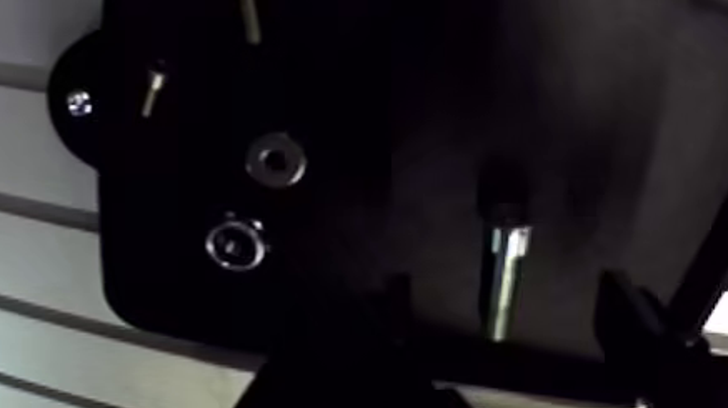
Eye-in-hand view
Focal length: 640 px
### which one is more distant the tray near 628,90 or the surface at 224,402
surface at 224,402

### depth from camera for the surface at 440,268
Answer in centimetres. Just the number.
20.2

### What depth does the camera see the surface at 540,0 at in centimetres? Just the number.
15.8

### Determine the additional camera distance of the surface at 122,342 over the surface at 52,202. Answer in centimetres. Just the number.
3.3

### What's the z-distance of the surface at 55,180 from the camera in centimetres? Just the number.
20.0

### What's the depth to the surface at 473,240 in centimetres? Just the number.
19.6

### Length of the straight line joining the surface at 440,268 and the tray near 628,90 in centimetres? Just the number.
8.1

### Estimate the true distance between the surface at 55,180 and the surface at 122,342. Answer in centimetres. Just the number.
7.3

